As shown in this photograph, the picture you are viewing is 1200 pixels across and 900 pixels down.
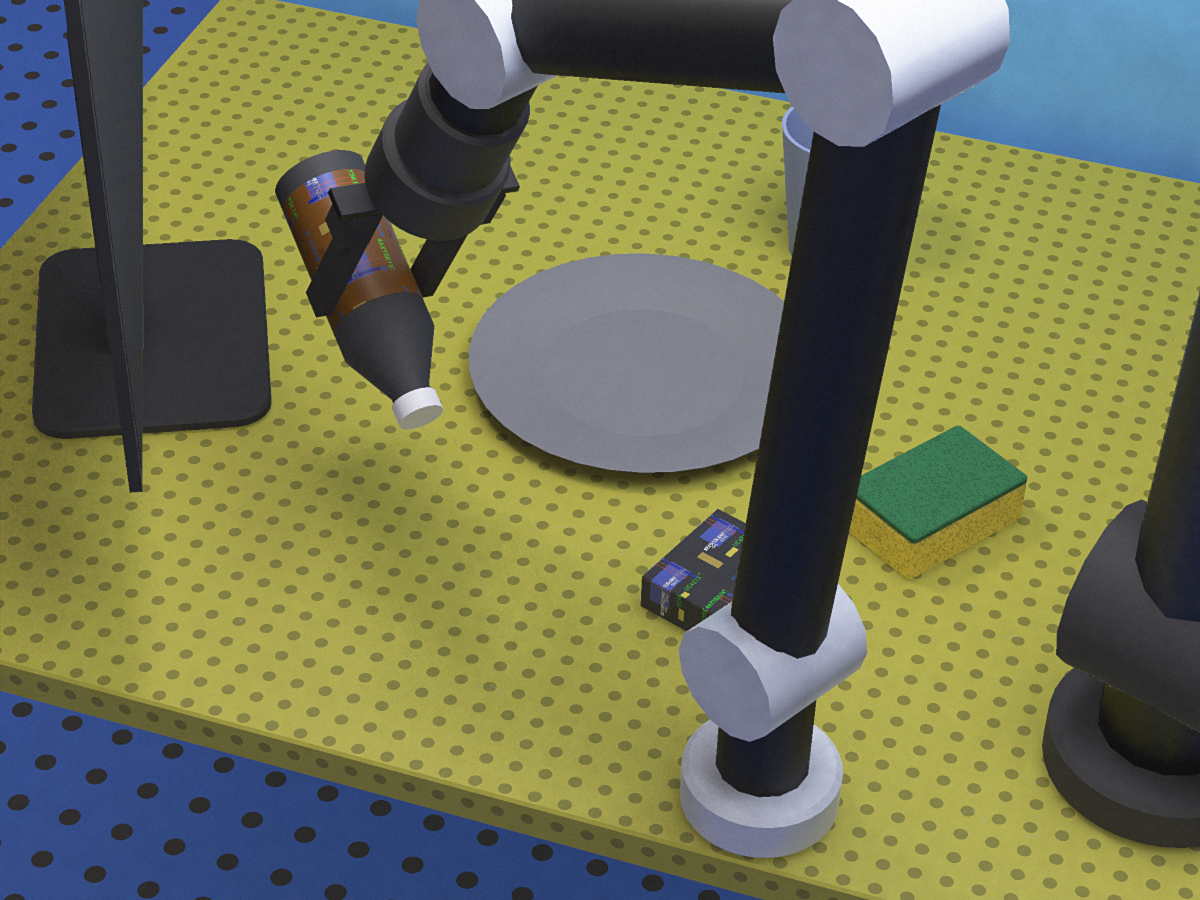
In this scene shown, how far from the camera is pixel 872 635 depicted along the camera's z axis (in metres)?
1.660

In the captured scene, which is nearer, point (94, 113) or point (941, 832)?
point (94, 113)

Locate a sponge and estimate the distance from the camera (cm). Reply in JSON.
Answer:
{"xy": [936, 501], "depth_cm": 170.3}

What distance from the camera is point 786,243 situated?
1991mm

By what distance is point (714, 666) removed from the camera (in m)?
1.443

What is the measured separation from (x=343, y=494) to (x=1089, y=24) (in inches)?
29.42

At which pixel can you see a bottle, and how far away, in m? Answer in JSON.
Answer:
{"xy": [373, 295], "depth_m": 1.598}

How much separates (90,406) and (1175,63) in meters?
0.909

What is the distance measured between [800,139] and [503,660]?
1.761ft

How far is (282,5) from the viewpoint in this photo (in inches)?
88.49

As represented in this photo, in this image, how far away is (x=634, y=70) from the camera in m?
1.288

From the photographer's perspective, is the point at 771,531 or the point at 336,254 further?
the point at 336,254

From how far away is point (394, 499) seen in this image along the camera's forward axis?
1752mm

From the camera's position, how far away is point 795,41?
115.4 centimetres

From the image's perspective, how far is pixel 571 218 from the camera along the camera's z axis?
6.595ft

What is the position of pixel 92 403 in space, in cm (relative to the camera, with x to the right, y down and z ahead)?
(-36.4, -3.3, 180.8)

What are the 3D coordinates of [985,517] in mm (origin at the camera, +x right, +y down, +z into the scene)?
(262, 46, 1717)

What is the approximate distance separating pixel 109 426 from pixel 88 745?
79.3 cm

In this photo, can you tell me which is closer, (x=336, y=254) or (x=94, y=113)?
(x=94, y=113)
